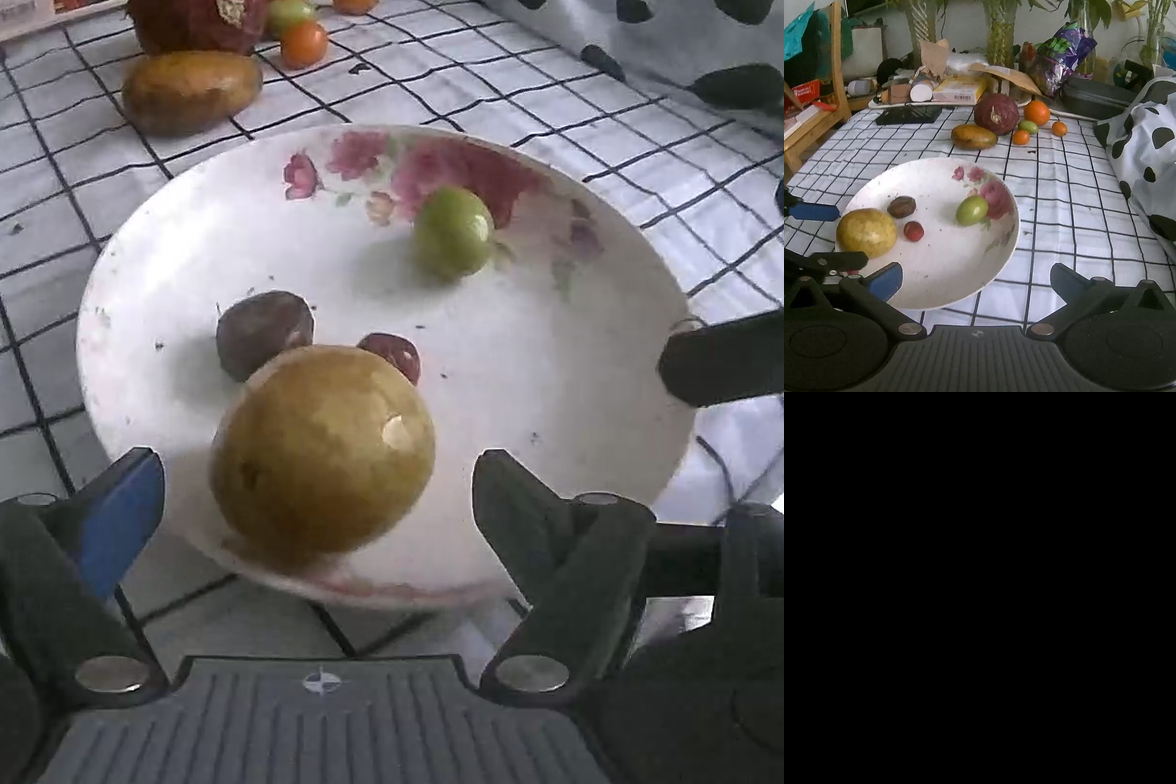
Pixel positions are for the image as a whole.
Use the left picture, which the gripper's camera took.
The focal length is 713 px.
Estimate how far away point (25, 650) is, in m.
0.065
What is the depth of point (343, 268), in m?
0.269
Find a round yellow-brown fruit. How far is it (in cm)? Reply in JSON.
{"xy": [322, 450], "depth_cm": 15.2}
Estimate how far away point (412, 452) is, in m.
0.158
